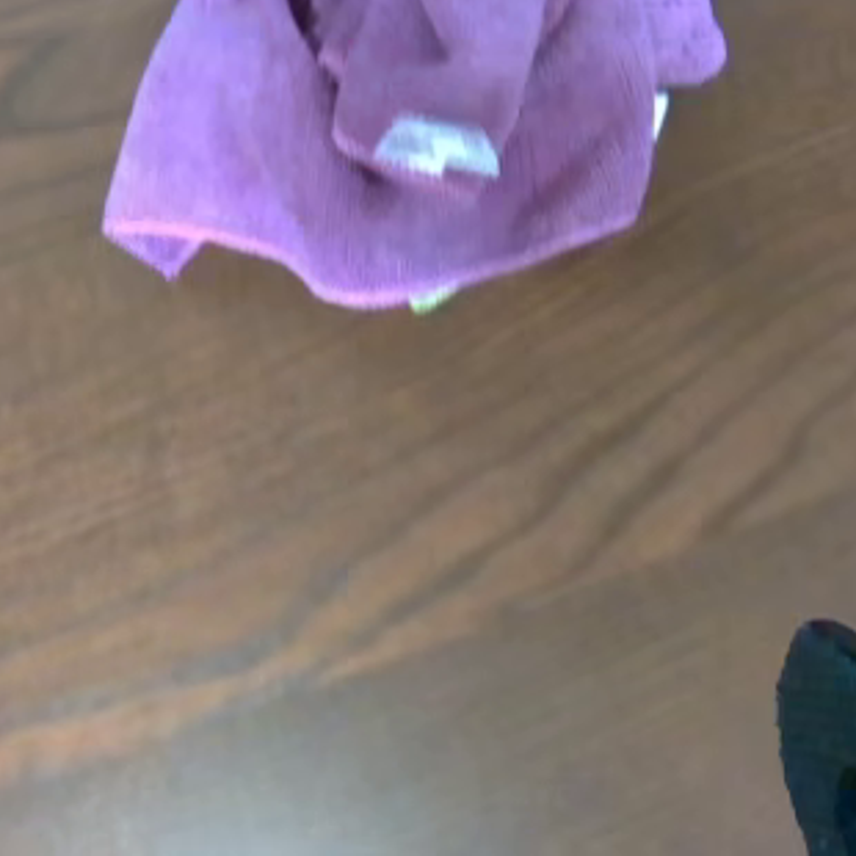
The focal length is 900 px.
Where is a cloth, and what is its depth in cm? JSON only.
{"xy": [443, 17], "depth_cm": 24.1}
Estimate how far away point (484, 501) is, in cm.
31.4
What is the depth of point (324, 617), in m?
0.311
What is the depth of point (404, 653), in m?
0.305
